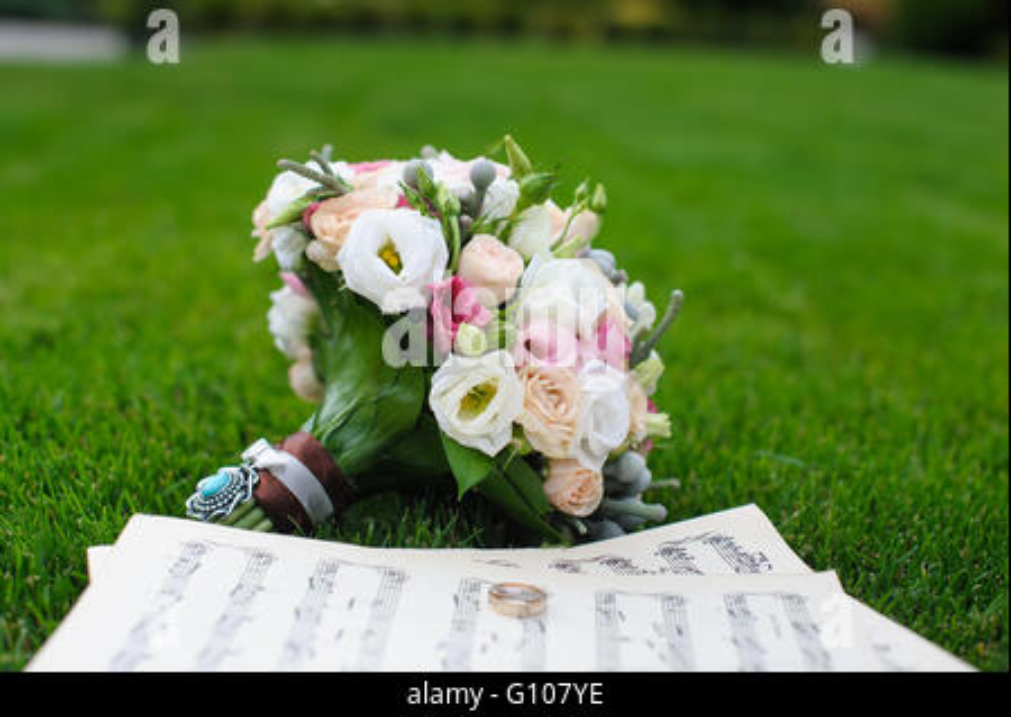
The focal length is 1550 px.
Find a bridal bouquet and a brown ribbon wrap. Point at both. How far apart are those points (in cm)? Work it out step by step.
Bridal bouquet: at (452, 349), depth ≈ 69.7 cm
Brown ribbon wrap: at (286, 500), depth ≈ 71.9 cm
Offset across the image ≈ 10.4 cm
Depth offset = 71.9 − 69.7 = 2.2 cm
Straight-line distance = √(offset across the image² + depth offset²) = √(10.4² + 2.2²) = 10.6 cm
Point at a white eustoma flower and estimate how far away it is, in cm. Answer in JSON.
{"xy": [394, 257], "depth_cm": 69.7}
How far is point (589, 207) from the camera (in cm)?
74.6
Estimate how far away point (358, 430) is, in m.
0.734
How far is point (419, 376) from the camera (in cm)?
71.0
